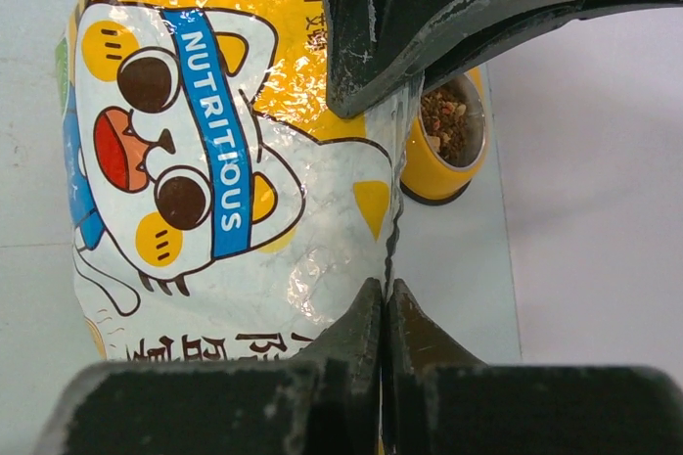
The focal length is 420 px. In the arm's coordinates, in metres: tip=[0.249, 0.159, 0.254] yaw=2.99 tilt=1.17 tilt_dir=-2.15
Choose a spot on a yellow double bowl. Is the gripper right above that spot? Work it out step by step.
Yellow double bowl: pixel (435, 181)
Where the gripper would land: (344, 285)
Error right in the picture ≈ 0.293 m
Error up in the picture ≈ 0.122 m
Picture right, in the arm's axes = (cos(yaw), sin(yaw)) = (cos(2.99), sin(2.99)) = (-0.989, 0.151)
Picture up, in the arm's axes = (-sin(yaw), cos(yaw)) = (-0.151, -0.989)
Move = error right × picture right + error up × picture up = 0.293 × (-0.989, 0.151) + 0.122 × (-0.151, -0.989) = (-0.308, -0.076) m
Target = tip + move = (0.249, 0.159) + (-0.308, -0.076) = (-0.059, 0.083) m
Length of the move = √((-0.308)² + (-0.076)²) = 0.317 m
Lined up (within 0.02 m)? 0.317 ≥ 0.02, so no
